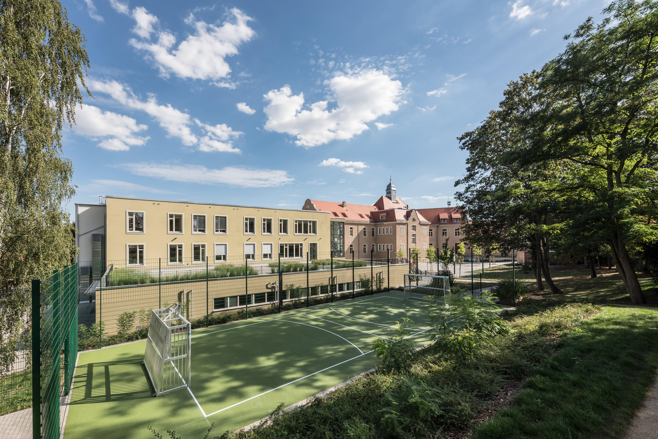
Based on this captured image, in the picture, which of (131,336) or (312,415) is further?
(131,336)

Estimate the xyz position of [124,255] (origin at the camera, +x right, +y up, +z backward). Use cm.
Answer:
(-1578, -274, -2036)

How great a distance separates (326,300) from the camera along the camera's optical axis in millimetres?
16219

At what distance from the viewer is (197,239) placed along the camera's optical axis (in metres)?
23.8

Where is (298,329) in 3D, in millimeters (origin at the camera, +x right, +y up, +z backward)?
(-1249, -4429, -10672)

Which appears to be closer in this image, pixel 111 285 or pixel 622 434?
pixel 622 434

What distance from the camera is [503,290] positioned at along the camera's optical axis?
1562 centimetres

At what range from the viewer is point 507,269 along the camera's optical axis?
19.2 meters

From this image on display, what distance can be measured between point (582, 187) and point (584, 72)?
5.35 metres

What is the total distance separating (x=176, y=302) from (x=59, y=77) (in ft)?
31.9

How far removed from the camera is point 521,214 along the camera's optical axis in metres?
15.6

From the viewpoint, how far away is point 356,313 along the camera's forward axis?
43.9 feet

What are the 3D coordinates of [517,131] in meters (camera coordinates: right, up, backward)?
(11.49, 5.36, -16.08)

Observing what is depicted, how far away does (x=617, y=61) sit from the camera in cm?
1142

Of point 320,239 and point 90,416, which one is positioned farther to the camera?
point 320,239

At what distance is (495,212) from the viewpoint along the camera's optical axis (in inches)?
696

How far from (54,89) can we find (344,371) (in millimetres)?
14280

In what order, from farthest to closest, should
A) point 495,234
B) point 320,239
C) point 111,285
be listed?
point 320,239
point 495,234
point 111,285

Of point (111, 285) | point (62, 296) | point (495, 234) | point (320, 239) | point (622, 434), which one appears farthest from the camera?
point (320, 239)

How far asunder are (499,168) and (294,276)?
1650 centimetres

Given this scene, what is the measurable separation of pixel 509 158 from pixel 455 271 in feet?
63.0

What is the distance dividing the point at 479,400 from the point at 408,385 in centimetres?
110

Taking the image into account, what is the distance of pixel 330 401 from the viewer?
15.9 feet
